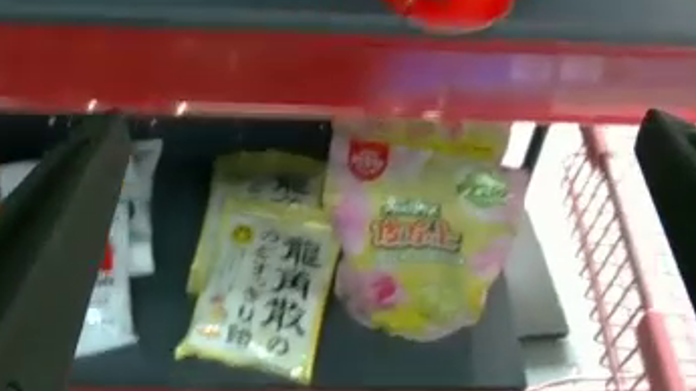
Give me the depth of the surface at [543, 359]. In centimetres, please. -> That's 120.2 cm.
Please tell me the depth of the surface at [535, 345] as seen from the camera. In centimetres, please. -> It's 122.0 cm away.
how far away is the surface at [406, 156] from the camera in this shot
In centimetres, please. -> It's 57.8 cm away.
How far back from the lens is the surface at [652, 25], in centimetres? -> Close to 32.2 cm.
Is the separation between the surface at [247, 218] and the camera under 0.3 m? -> No.
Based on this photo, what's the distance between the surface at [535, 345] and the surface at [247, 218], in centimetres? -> 71.2 cm
